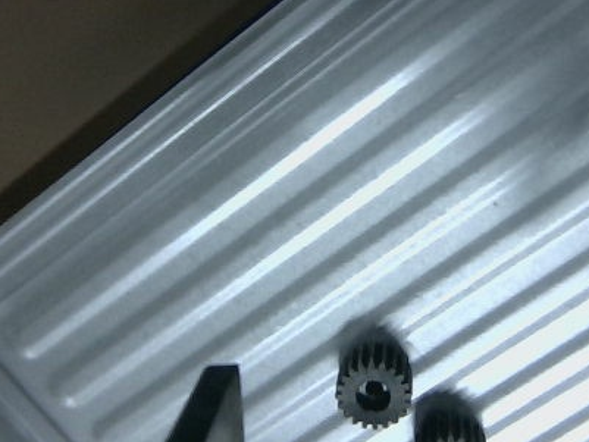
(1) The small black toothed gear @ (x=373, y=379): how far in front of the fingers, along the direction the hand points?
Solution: ~4.1 cm
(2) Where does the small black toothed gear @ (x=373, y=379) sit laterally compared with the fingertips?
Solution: left 1.3 cm
